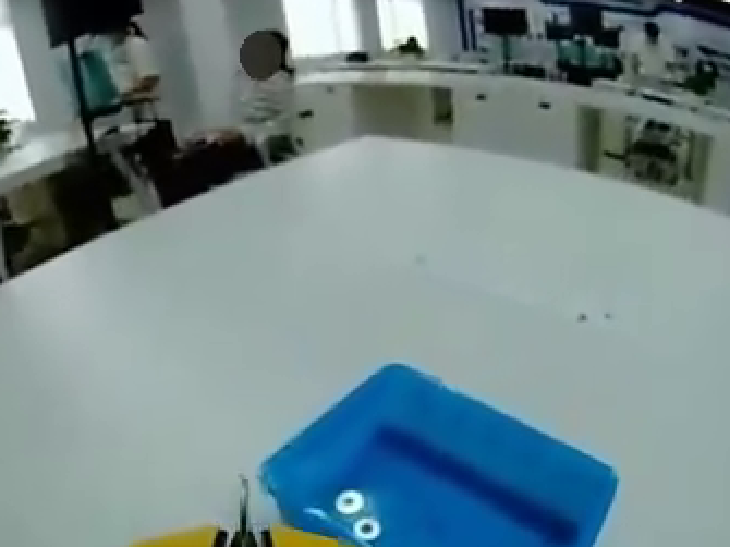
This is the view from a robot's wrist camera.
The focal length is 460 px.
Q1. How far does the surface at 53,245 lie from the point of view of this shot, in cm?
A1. In this image, the depth of the surface at 53,245 is roughly 223.1 cm.

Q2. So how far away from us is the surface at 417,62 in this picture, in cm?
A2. The depth of the surface at 417,62 is 539.5 cm.

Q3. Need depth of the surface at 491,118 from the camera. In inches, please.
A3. From the viewpoint of this photo, the surface at 491,118 is 99.2 in away.

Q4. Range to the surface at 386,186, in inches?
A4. The camera is separated from the surface at 386,186 by 30.9 in.

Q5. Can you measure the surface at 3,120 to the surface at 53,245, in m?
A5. The real-world distance between the surface at 3,120 and the surface at 53,245 is approximately 0.972 m.

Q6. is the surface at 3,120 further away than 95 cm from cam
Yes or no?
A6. Yes.

